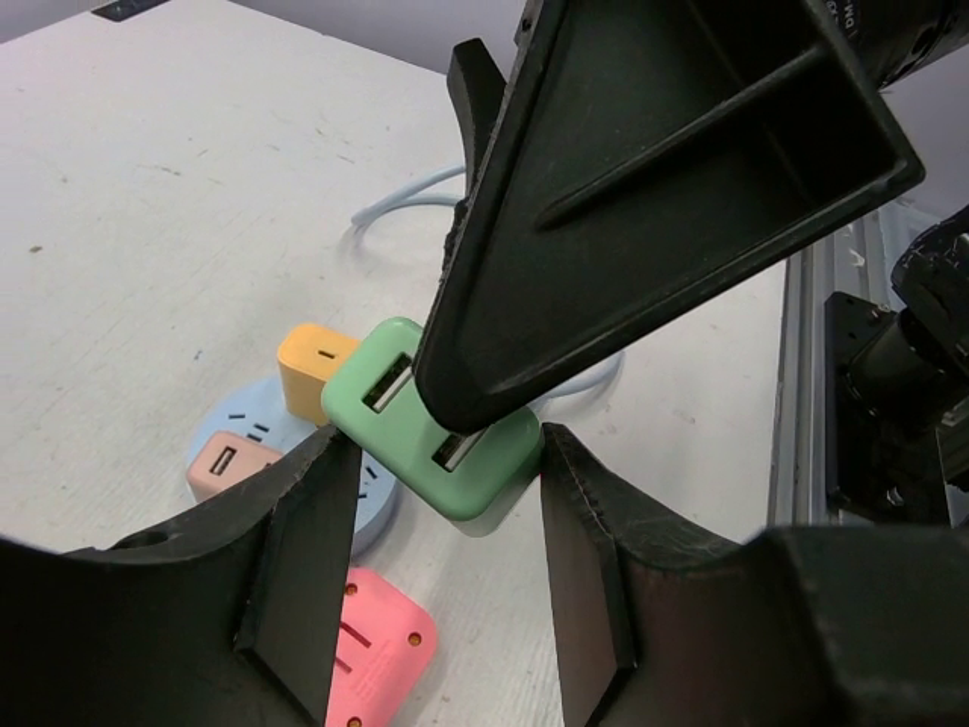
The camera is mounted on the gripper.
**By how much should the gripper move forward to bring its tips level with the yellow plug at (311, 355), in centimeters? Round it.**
10 cm

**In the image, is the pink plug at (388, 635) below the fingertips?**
Yes

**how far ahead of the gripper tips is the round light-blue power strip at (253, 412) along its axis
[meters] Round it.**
0.09 m

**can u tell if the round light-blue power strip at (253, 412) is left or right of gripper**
Left

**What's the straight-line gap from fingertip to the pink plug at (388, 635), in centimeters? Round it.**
15 cm

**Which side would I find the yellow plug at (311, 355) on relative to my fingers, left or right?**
Left

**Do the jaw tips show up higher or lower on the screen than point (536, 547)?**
Higher

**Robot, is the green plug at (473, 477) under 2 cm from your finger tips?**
No

